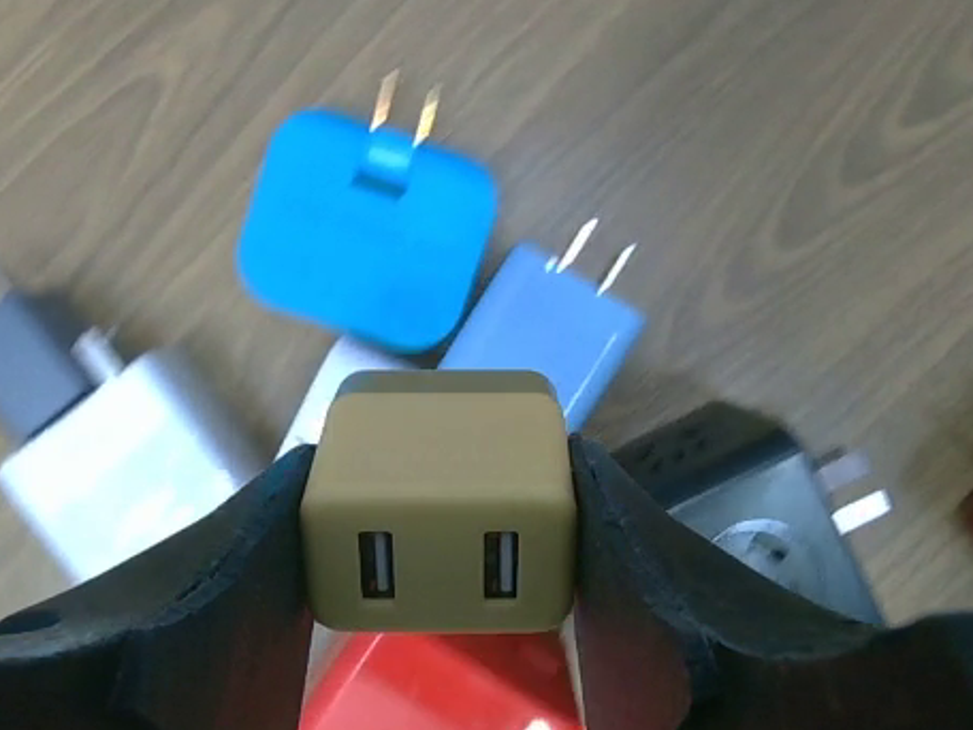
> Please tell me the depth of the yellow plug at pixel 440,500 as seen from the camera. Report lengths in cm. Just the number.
11.9
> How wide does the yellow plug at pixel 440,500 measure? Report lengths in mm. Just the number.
39
